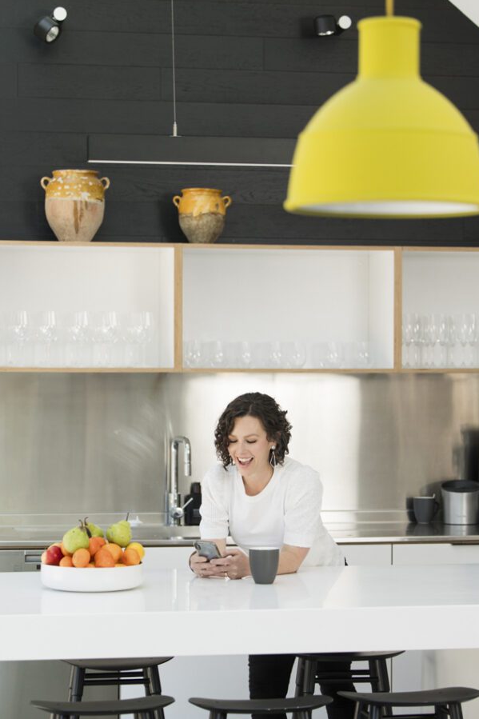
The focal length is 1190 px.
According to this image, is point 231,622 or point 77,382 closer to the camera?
point 231,622

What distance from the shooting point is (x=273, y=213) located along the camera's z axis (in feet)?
18.6

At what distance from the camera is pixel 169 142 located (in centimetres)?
419

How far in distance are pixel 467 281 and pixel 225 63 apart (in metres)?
1.56

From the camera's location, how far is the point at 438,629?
10.3 ft

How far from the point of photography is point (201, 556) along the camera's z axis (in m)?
3.68

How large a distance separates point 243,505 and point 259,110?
2.38 meters

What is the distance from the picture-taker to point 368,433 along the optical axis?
18.8 ft

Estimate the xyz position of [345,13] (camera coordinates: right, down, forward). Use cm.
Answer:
(51, -167, 573)

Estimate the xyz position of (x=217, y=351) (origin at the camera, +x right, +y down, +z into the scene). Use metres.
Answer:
(-0.10, -0.04, 5.34)

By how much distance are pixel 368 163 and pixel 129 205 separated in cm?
346

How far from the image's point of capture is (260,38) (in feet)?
18.6

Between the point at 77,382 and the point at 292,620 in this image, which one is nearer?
the point at 292,620

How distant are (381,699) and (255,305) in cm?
261

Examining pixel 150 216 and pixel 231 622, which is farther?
pixel 150 216

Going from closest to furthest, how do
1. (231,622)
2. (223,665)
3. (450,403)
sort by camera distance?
(231,622), (223,665), (450,403)

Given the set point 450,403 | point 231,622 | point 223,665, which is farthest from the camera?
point 450,403

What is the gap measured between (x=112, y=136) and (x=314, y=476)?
1.40m

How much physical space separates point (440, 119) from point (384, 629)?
1.46 m

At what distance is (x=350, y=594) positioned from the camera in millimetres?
3330

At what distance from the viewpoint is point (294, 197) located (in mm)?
2265

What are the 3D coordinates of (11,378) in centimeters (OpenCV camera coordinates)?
(-105, 9, 546)

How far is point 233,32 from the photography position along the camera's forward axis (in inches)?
222
